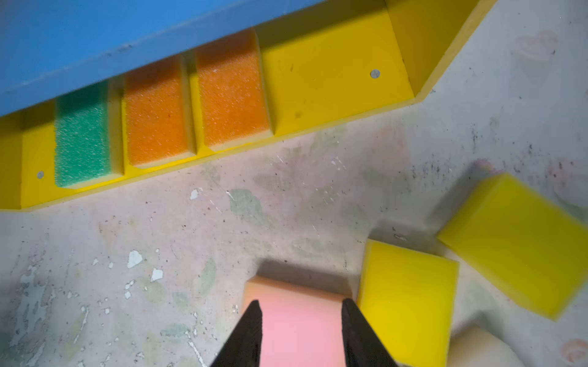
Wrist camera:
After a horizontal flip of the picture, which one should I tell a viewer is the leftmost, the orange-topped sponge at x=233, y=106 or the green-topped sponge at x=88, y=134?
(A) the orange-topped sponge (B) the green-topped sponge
A
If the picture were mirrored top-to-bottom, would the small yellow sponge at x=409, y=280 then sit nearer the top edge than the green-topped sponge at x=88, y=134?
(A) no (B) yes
B
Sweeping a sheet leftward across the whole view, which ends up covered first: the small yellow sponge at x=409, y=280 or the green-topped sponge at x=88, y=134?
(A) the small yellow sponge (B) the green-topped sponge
A
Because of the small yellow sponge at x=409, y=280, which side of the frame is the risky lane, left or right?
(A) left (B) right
B
